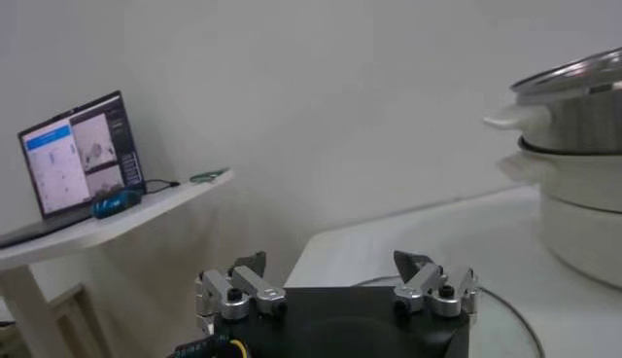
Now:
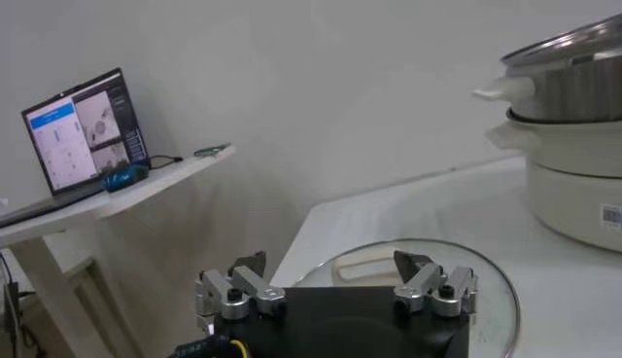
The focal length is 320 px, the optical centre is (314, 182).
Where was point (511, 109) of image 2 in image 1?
[523, 138]
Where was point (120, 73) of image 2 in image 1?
[119, 95]
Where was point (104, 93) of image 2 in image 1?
[102, 116]
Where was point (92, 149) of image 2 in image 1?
[87, 172]
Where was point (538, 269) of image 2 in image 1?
[561, 313]
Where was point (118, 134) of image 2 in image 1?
[114, 157]
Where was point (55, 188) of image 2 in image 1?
[46, 211]
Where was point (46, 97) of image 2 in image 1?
[45, 119]
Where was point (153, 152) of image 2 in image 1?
[149, 176]
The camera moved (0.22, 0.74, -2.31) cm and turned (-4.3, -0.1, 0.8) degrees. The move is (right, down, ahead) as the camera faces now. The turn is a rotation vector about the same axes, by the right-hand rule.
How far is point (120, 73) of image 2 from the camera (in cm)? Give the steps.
Same point in image 1: (119, 95)
Lens distortion: small
With the camera's turn undone = (119, 95) rotated by (4.3, 0.1, -0.8) degrees = (114, 72)
Disparity in x = 114 − 120 = -6 px, too small to triangulate
Depth by eye ≈ 74.0 cm
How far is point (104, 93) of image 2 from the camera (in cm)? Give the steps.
Same point in image 1: (102, 116)
Lens distortion: small
With the camera's turn undone = (102, 116) rotated by (4.3, 0.1, -0.8) degrees = (98, 94)
Disparity in x = 98 − 104 = -6 px, too small to triangulate
Depth by eye ≈ 75.9 cm
